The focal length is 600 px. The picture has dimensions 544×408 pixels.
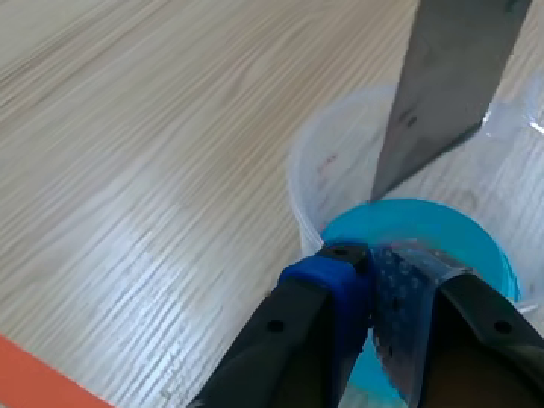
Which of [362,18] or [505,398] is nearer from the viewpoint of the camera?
[505,398]

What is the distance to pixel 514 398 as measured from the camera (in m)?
0.071

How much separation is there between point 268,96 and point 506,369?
0.909ft

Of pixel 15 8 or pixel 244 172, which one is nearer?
pixel 244 172

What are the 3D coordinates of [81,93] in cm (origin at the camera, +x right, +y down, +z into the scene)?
(-10.3, -6.0, 33.6)

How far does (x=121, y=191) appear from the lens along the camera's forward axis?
289mm

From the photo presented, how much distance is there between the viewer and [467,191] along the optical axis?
0.231 meters

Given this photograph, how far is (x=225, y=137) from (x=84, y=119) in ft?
0.244

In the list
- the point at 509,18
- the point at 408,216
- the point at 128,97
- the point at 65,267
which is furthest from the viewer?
the point at 128,97

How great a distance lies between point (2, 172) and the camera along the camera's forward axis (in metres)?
0.297

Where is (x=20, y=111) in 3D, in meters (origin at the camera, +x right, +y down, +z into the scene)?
(-0.131, -0.048, 0.326)

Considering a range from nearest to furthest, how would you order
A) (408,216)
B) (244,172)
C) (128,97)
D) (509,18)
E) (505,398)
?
(505,398), (509,18), (408,216), (244,172), (128,97)

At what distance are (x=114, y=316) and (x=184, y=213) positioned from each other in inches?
2.33

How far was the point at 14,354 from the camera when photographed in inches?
9.21

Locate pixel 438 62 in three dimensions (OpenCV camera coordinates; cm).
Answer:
(3.2, -2.7, 11.4)

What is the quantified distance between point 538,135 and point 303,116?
15.3 centimetres

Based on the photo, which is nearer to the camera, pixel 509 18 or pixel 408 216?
pixel 509 18

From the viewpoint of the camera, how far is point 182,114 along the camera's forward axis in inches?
12.80

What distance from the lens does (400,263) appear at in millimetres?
96

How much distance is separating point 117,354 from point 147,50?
195mm

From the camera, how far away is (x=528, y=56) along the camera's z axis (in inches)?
14.21

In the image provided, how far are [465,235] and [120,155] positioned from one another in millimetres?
172

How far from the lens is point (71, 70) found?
34.8cm
